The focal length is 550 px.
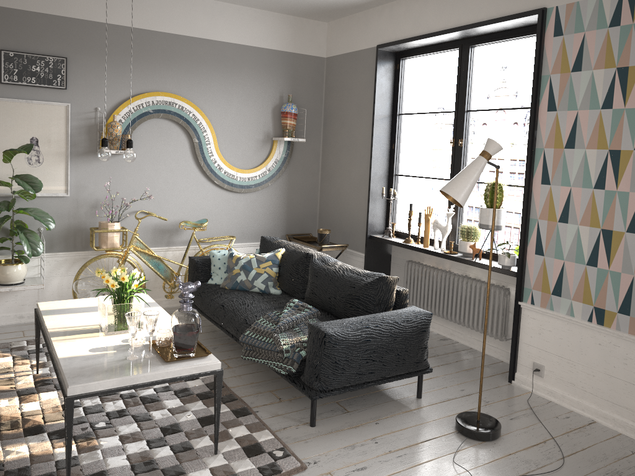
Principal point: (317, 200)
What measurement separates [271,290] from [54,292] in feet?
6.47

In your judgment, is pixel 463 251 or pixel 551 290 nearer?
pixel 551 290

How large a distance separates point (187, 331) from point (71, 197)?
266cm

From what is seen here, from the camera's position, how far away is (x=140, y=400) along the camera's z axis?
132 inches

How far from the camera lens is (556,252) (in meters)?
3.66

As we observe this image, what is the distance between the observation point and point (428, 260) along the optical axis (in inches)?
201

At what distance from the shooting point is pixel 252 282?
4470mm

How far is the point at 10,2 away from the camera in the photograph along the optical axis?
444cm

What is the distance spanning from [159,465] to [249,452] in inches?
17.8

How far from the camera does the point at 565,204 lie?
11.8 feet

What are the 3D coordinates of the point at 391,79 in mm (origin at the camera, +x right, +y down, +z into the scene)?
(719, -1174, 5325)

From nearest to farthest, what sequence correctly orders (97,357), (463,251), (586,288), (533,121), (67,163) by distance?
(97,357) → (586,288) → (533,121) → (463,251) → (67,163)

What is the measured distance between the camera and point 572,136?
356cm

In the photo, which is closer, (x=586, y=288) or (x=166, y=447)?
(x=166, y=447)

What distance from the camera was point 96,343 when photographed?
115 inches

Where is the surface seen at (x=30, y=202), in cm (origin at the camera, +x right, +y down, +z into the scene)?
(-244, 2, 466)

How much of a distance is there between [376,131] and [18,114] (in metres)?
3.14

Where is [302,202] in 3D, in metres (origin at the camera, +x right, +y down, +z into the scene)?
(-0.17, 0.03, 6.08)

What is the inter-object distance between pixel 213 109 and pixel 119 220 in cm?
141

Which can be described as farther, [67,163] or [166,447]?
[67,163]

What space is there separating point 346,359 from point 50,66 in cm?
349

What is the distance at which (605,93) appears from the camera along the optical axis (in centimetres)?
337

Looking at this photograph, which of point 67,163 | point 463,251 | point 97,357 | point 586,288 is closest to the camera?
point 97,357
